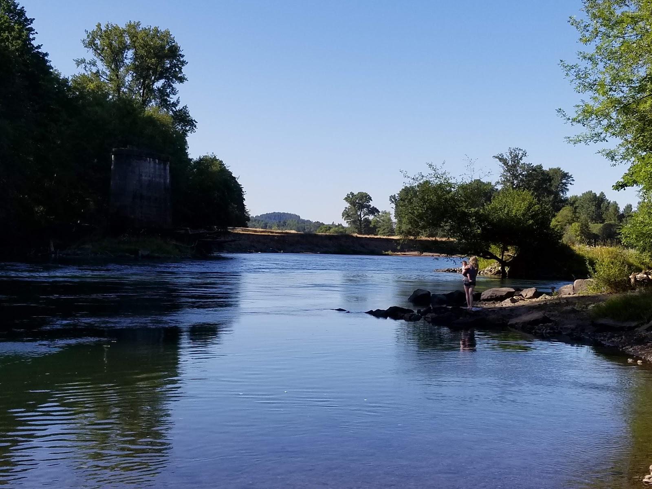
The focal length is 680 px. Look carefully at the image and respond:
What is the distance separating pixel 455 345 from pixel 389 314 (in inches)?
237

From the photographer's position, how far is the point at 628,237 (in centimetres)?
2508

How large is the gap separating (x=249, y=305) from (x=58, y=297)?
6699mm

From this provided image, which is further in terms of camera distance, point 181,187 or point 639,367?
point 181,187

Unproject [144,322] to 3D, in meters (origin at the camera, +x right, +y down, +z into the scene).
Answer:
(-4.67, 2.01, 17.41)

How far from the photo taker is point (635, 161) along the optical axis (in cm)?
2377

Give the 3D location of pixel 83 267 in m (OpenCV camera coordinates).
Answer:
(-15.35, 1.48, 42.84)

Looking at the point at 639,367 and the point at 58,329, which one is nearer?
the point at 639,367

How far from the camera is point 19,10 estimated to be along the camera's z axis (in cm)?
5053

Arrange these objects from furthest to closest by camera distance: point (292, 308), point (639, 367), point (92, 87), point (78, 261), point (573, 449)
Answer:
point (92, 87), point (78, 261), point (292, 308), point (639, 367), point (573, 449)

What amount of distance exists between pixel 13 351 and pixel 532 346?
10598 millimetres

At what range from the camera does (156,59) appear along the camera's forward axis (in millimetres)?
78438

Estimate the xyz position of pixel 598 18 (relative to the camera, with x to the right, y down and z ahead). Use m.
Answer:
(9.51, -7.91, 23.66)

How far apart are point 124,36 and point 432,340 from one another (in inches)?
2848

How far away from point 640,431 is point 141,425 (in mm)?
5728

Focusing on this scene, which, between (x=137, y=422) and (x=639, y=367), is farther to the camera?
(x=639, y=367)

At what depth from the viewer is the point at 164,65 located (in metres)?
79.6

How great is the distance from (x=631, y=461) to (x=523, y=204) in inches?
1886

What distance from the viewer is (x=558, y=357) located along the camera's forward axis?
44.2 feet

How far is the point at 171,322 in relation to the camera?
17.5m

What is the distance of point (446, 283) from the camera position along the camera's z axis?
135 feet

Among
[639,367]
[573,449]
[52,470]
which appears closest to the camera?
[52,470]

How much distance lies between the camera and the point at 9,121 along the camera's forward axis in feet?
141
